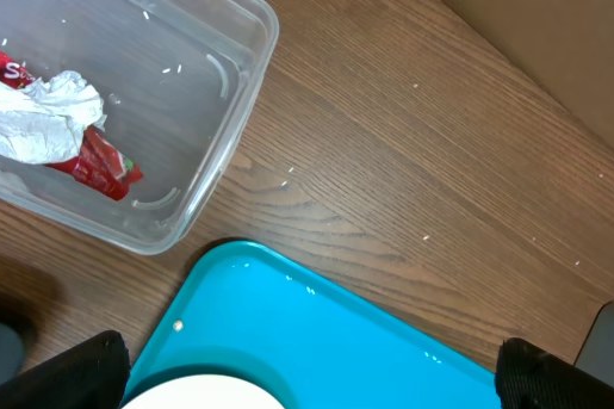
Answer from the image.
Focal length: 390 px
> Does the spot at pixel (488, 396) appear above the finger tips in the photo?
No.
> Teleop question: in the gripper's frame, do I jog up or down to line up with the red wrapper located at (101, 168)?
Down.
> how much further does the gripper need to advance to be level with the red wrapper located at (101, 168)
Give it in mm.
Approximately 212 mm.
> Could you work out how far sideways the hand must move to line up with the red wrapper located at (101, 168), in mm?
Left by 164 mm.
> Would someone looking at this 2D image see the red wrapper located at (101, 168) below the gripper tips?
No.
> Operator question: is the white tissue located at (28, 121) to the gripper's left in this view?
Yes.
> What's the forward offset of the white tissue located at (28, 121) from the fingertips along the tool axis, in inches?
Approximately 7.7 in.
